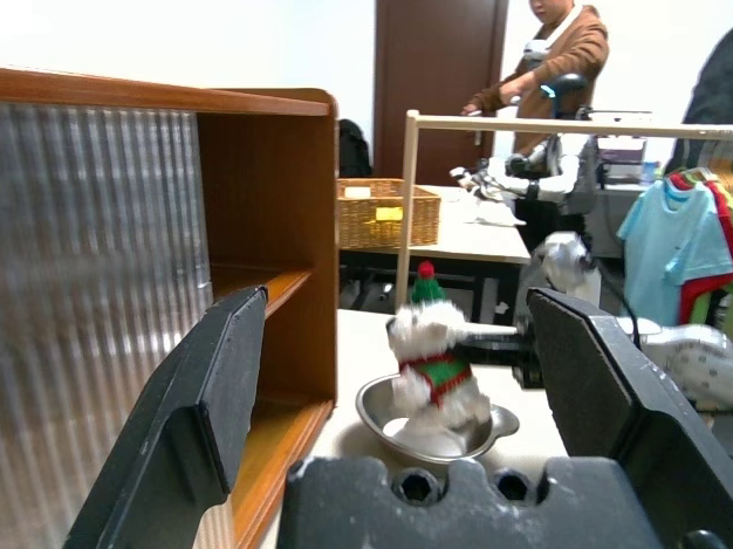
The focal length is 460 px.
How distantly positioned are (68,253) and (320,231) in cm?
29.3

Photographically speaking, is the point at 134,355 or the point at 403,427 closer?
the point at 134,355

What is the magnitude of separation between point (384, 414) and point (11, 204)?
0.38 m

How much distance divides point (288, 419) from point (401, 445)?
128mm

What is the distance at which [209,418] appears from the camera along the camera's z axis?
71 millimetres

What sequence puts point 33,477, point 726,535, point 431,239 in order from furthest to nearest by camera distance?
point 431,239 > point 33,477 > point 726,535

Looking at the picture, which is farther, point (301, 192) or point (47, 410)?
point (301, 192)

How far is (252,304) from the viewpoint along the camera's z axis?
0.331ft

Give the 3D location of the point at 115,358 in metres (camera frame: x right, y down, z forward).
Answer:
(-0.106, 0.036, 0.194)

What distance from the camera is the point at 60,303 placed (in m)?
0.17

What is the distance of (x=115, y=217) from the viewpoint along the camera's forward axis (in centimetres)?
19.0

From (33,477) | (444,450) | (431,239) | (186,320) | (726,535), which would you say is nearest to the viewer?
(726,535)

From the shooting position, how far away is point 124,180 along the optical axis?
19.3 centimetres

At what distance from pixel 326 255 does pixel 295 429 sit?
0.17 metres

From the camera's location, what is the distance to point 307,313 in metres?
0.48

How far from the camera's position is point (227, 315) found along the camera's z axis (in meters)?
0.09

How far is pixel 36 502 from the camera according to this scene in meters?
0.16

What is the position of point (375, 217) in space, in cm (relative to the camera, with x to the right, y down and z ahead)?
(2.4, -15.2, 123.5)

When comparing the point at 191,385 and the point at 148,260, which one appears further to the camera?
the point at 148,260

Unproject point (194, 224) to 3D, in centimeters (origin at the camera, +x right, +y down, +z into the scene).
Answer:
(-8.8, -2.6, 23.7)

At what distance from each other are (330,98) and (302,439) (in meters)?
0.32

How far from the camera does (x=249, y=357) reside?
98mm

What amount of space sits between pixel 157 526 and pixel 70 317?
13.6cm
